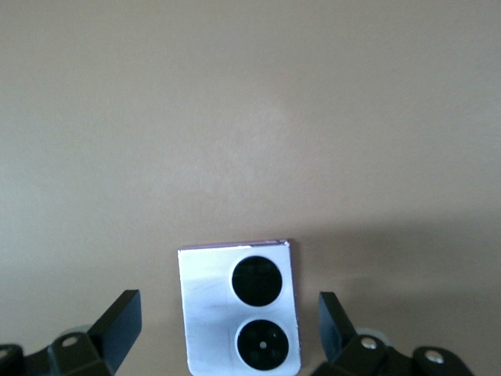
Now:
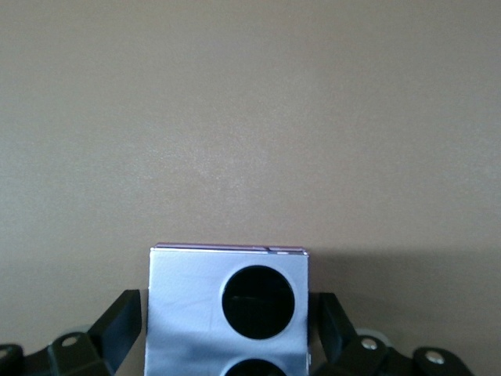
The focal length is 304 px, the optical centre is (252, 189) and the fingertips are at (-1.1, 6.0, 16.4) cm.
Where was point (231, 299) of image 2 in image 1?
[238, 280]
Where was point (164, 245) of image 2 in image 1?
[187, 247]
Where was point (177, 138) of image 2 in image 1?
[178, 161]
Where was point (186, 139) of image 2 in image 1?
[188, 161]
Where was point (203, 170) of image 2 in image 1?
[207, 186]
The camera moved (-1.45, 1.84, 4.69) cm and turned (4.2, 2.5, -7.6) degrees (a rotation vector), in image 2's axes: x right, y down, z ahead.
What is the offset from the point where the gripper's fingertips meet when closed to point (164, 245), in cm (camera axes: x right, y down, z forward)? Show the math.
Same point in image 1: (187, 247)
Lens distortion: small
Without the rotation = (187, 247) rotated by (-4.2, -2.5, 7.6) degrees = (163, 261)
Disparity in y = 261 - 245 = 16 px
Pixels from centre = 261 - 189 = 72 px
Depth = (focal length · move down - pixels from centre · move ahead) / disparity = (304 · 1.84 - 72 · 4.69) / 16 = (559.36 - 337.68) / 16 = 221.68 / 16 = 13.9 cm
Right of the camera = (x - centre x) · depth / focal length = (164 - 252) · 13.9 / 304 = -4.0 cm
Down from the camera = (y - centre y) · depth / focal length = (245 - 189) · 13.9 / 304 = 2.6 cm
Offset = (right, down, depth) - fingertips = (-4.0, 2.6, 13.9) - (-1.1, 6.0, 16.4) = (-2.9, -3.4, -2.5) cm
Is that point where the fingertips would close? no
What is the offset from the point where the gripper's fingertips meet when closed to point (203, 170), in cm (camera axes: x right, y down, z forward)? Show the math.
Same point in image 1: (207, 186)
Lens distortion: small
Without the rotation = (207, 186) rotated by (-4.2, -2.5, 7.6) degrees = (193, 201)
Disparity in y = 201 - 170 = 31 px
Pixels from centre = 201 - 189 = 12 px
Depth = (focal length · move down - pixels from centre · move ahead) / disparity = (304 · 1.84 - 12 · 4.69) / 31 = (559.36 - 56.28) / 31 = 503.08 / 31 = 16.2 cm
Right of the camera = (x - centre x) · depth / focal length = (203 - 252) · 16.2 / 304 = -2.6 cm
Down from the camera = (y - centre y) · depth / focal length = (170 - 189) · 16.2 / 304 = -1.0 cm
Offset = (right, down, depth) - fingertips = (-2.6, -1.0, 16.2) - (-1.1, 6.0, 16.4) = (-1.5, -7.0, -0.2) cm
Is that point where the fingertips would close? no
